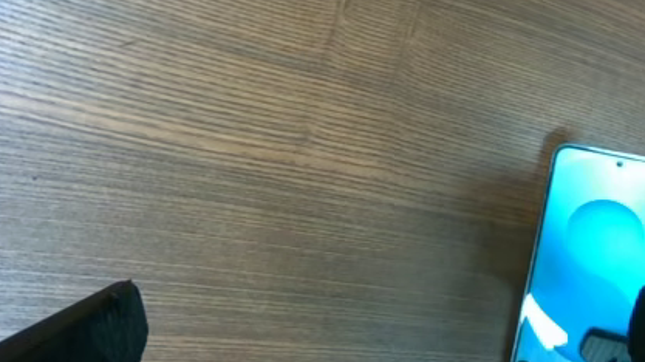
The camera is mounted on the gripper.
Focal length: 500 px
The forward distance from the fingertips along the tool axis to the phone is 17 cm.
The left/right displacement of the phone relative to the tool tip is 13 cm right.
